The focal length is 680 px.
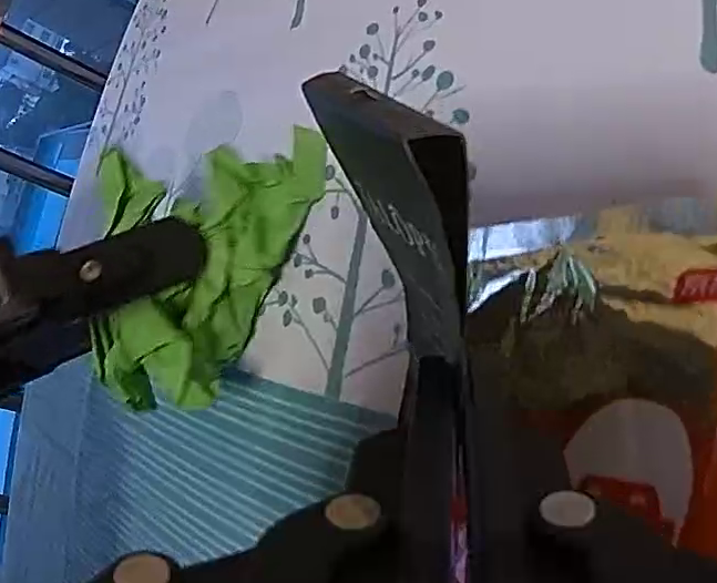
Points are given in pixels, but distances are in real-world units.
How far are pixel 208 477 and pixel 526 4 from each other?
0.18 m

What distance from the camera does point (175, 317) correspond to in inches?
7.90

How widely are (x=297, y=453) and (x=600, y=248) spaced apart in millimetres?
109

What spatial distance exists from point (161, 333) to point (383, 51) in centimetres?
11.0

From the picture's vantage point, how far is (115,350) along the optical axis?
0.632 feet

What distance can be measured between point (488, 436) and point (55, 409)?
0.951ft

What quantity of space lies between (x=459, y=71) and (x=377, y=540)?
138 mm

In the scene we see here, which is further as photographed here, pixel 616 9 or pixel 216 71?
pixel 216 71

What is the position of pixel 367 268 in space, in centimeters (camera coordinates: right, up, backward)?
(0.2, 0.6, -18.7)

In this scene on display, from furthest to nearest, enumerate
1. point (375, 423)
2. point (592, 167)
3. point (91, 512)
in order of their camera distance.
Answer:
point (91, 512)
point (375, 423)
point (592, 167)

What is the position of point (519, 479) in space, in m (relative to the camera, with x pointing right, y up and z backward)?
(0.021, -0.026, -0.087)

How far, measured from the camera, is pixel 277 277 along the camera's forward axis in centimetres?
21.5

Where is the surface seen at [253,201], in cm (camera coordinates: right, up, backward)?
(-3.5, 2.9, -22.2)

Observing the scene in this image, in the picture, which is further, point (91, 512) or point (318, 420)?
point (91, 512)

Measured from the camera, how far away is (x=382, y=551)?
0.263 ft

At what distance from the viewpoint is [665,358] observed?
103 mm

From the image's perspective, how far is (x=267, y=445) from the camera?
7.89 inches

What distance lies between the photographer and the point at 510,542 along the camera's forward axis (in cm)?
7.7

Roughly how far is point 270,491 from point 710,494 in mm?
132

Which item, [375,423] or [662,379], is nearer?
[662,379]

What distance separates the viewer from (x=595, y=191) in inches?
5.59

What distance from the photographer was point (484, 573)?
7.3cm

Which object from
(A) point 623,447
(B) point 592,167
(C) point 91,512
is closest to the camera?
(A) point 623,447
